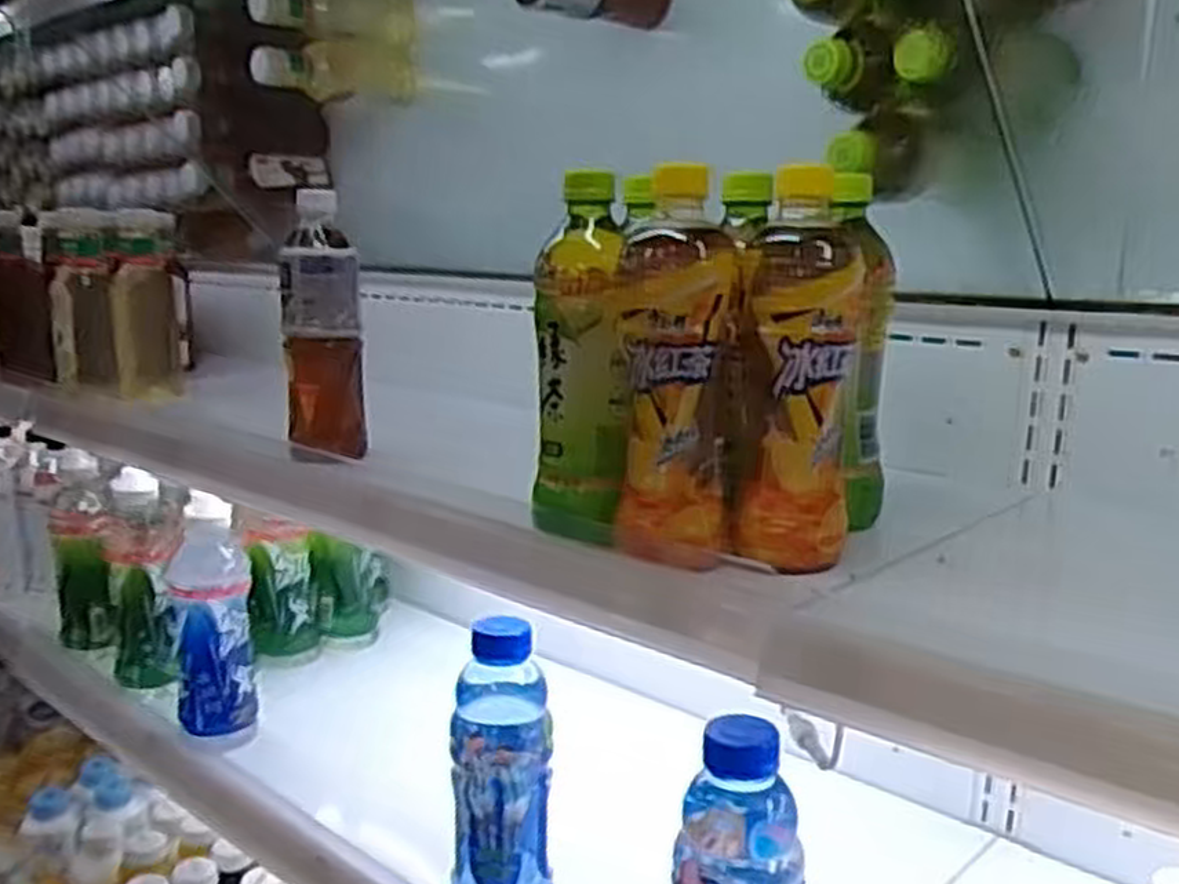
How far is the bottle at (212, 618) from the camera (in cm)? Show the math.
Endpoints: (202, 492), (222, 746)
True span: about 23.2 cm
Apparent span = sqrt((222 - 202)^2 + (746 - 492)^2) = 255 px
Focal length: about 1060 px
Depth = focal length * true span / apparent span = 1060 * 23.2 / 255 = 96.4 cm
